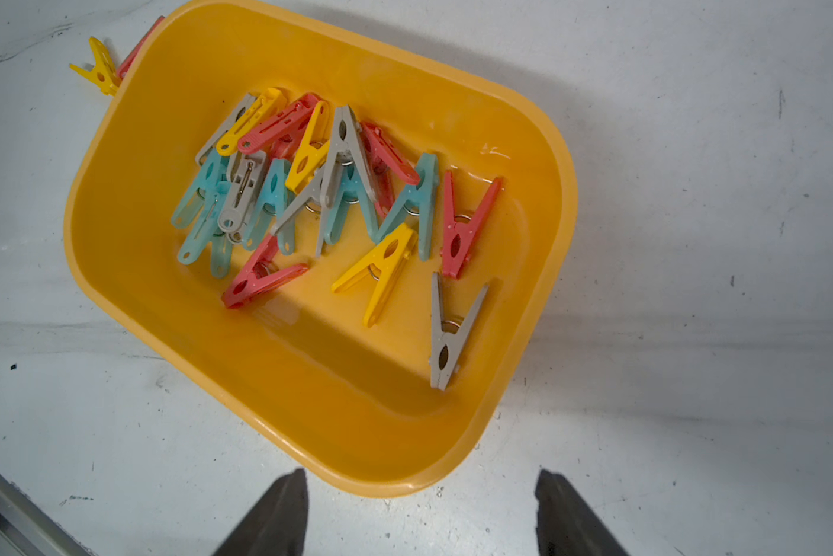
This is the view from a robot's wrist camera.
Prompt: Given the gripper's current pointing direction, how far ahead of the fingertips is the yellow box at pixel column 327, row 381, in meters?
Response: I'd say 0.112 m.

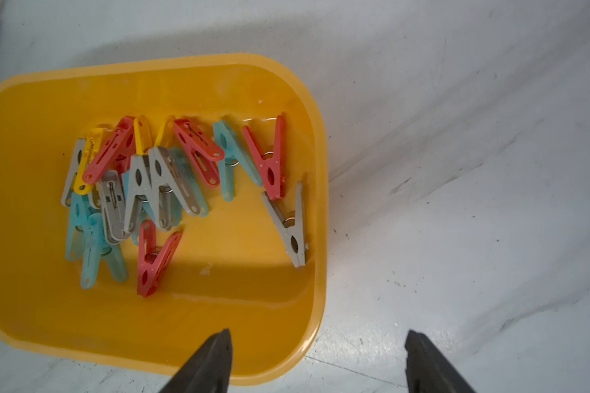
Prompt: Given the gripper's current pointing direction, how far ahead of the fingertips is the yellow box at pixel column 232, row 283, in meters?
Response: I'd say 0.098 m.

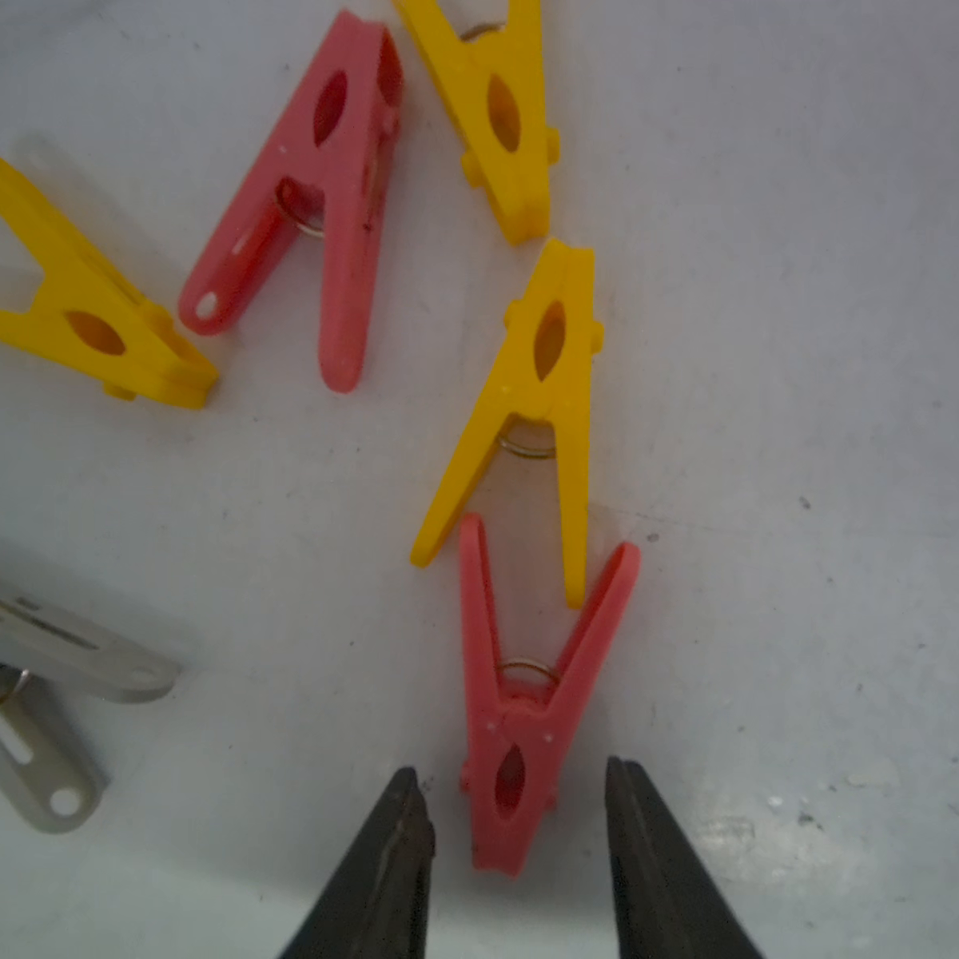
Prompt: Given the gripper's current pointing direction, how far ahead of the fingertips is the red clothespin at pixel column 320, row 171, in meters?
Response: I'd say 0.034 m.

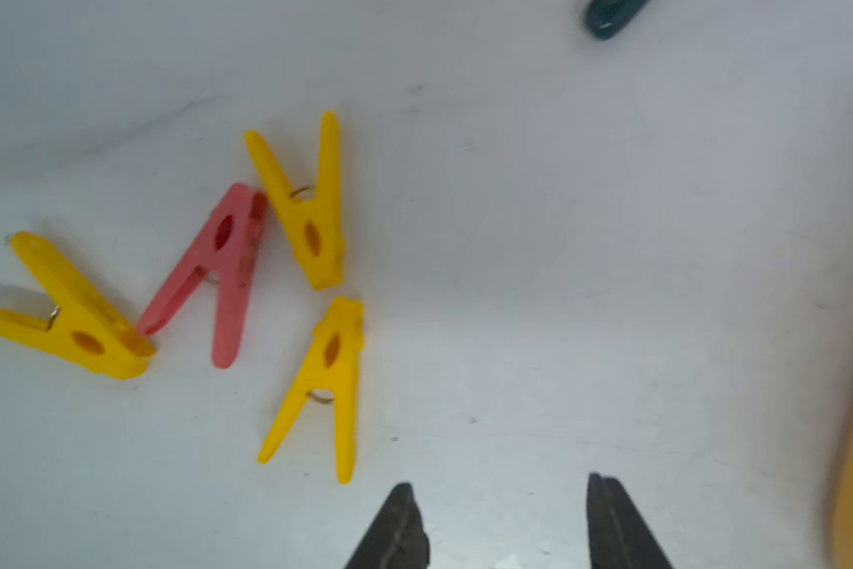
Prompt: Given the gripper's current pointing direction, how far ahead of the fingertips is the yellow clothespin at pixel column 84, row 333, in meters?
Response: I'd say 0.063 m.

